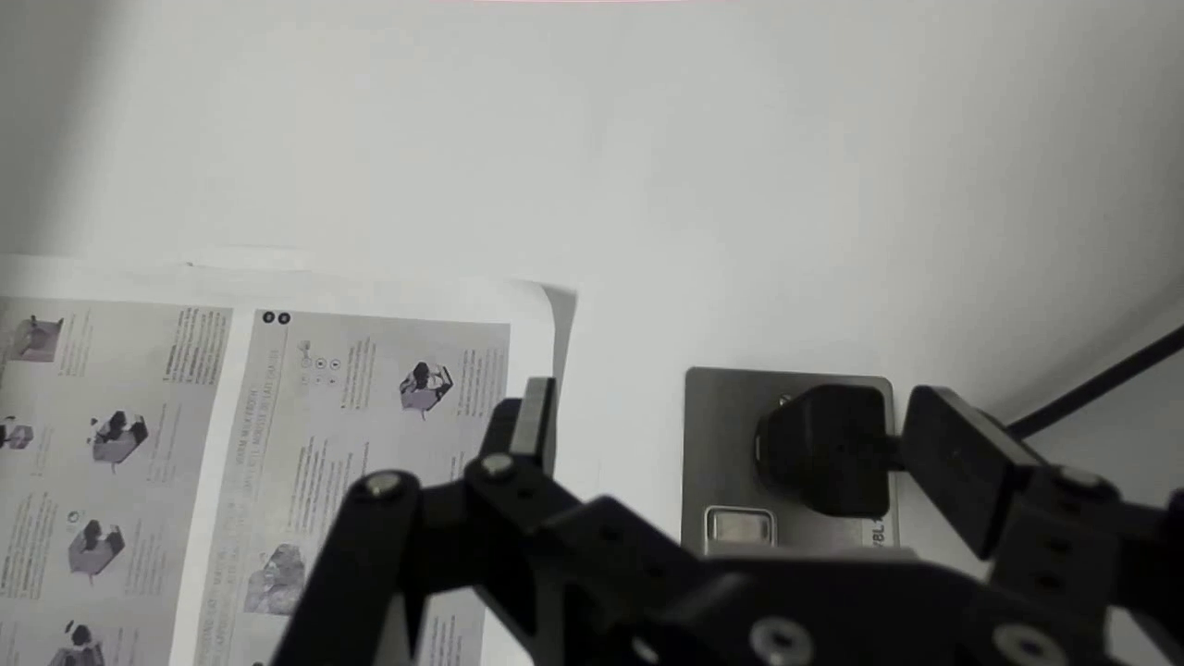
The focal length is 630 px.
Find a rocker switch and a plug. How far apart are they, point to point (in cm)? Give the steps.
Rocker switch: at (740, 525), depth ≈ 25.9 cm
Plug: at (828, 452), depth ≈ 23.7 cm
Difference in the image plane ≈ 4.4 cm
Depth difference = 25.9 - 23.7 = 2.2 cm
Total distance = √(difference in the image plane² + depth difference²) = √(4.4² + 2.2²) = 4.9 cm
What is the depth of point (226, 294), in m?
0.288
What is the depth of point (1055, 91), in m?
0.301
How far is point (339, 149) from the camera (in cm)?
30.5
